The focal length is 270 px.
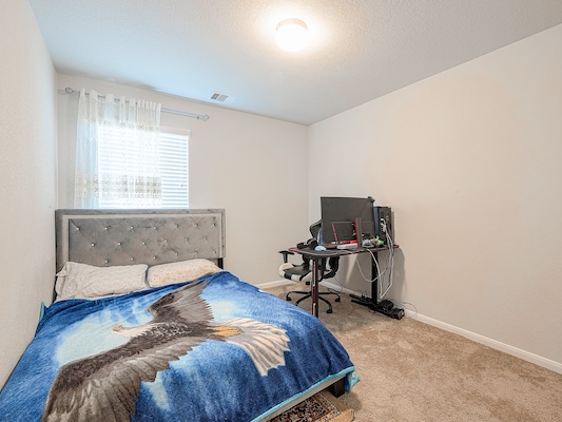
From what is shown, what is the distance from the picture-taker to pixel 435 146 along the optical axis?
2744 millimetres

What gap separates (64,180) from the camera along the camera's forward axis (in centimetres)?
279

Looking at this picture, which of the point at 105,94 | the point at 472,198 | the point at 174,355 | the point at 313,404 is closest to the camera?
the point at 174,355

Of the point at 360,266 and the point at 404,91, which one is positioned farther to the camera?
the point at 360,266

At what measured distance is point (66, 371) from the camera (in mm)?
1251

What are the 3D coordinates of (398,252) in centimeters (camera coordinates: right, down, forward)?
(138, 49, 315)

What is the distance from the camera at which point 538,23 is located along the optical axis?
1939 millimetres

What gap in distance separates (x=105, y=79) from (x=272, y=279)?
3177 mm

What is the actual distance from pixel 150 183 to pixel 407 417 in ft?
10.0

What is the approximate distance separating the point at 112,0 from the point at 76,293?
218 cm

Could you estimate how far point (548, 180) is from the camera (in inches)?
78.8

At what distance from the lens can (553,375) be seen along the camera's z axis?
1927 millimetres

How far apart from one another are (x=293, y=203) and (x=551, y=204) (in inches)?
117

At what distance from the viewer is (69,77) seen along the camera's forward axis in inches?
110

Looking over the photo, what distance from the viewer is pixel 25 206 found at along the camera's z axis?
1680 millimetres

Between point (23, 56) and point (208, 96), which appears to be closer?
point (23, 56)

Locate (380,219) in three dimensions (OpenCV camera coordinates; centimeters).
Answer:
(112, 10, 304)

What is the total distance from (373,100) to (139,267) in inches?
129

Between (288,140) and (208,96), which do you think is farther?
(288,140)

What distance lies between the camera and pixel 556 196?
197 cm

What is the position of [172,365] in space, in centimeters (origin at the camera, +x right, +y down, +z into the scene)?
(-50, 71, 127)

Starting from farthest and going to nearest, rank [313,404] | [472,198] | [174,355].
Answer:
[472,198] > [313,404] > [174,355]

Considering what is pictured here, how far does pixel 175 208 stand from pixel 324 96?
2.24 m
